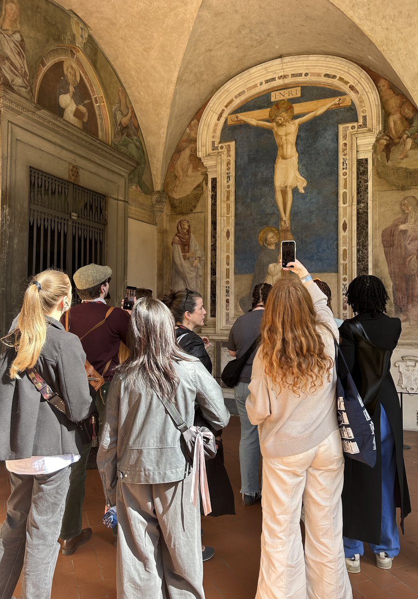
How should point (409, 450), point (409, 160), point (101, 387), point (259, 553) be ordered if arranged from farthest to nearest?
point (409, 160), point (409, 450), point (101, 387), point (259, 553)

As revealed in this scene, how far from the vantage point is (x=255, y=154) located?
862 centimetres

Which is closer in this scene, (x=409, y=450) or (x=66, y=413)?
(x=66, y=413)

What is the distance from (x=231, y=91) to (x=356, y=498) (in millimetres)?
8134

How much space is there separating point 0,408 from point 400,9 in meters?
7.28

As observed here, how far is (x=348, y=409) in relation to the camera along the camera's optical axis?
2219 mm

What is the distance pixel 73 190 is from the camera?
7238mm

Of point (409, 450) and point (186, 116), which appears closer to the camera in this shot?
point (409, 450)

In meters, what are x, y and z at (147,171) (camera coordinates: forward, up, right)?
(9.26, 2.60, -1.25)

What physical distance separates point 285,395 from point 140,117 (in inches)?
316

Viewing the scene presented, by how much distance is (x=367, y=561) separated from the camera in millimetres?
2953

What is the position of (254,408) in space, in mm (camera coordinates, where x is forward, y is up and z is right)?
(2207, -526, 222)

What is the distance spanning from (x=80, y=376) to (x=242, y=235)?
6.75 metres

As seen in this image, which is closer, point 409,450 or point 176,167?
point 409,450

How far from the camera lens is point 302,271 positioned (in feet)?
8.48

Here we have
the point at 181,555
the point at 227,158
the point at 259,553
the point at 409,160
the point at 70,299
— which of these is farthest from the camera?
the point at 227,158

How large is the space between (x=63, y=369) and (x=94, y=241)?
5.88 meters

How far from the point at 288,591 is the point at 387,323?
1545 millimetres

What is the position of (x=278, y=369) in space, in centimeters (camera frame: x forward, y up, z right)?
(212, -33, 32)

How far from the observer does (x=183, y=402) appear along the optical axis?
2070 millimetres

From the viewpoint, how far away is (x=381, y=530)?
112 inches

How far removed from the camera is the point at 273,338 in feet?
7.04

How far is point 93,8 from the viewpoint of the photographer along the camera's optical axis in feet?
23.7
